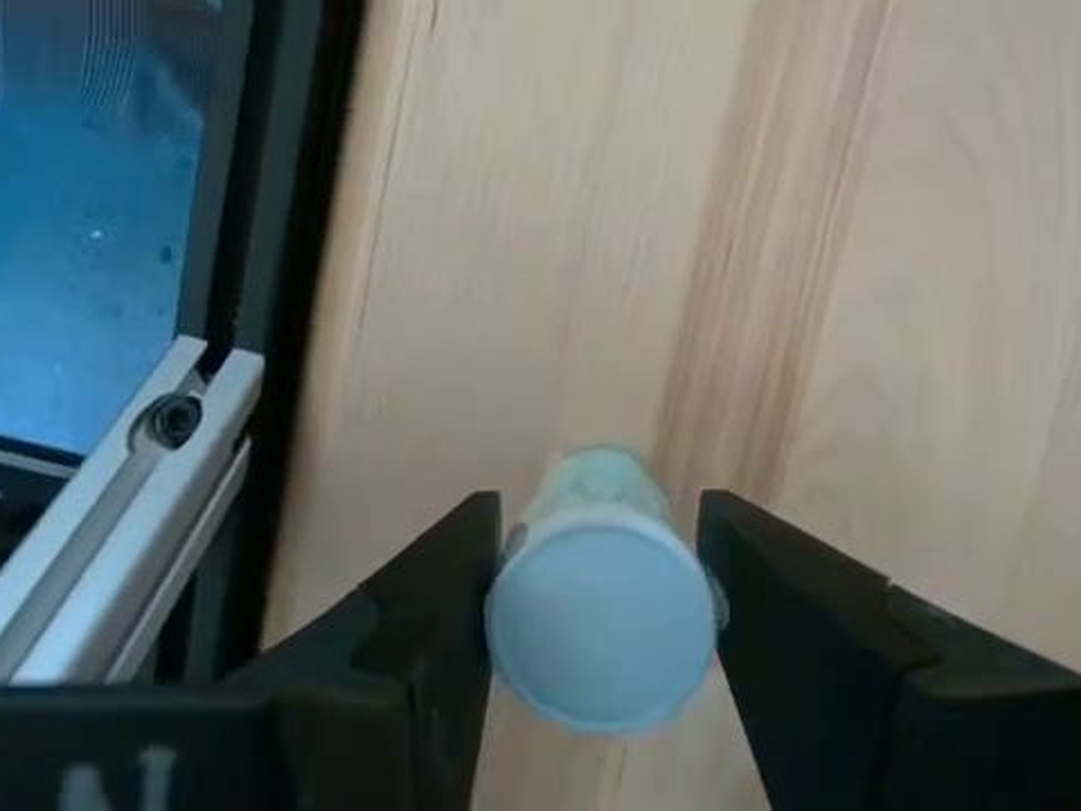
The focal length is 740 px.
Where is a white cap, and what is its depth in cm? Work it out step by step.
Pixel: (602, 604)
Opposite edges: (554, 720), (654, 518)
Size in the image = √((654 - 554)² + (720 - 518)²) = 225 px
Real size ≈ 2.5 cm
Depth = focal length × real size / size in the image = 740 × 2.5 / 225 = 8.2 cm
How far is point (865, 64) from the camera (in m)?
0.132
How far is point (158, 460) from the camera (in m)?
0.132
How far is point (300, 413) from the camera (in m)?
0.152
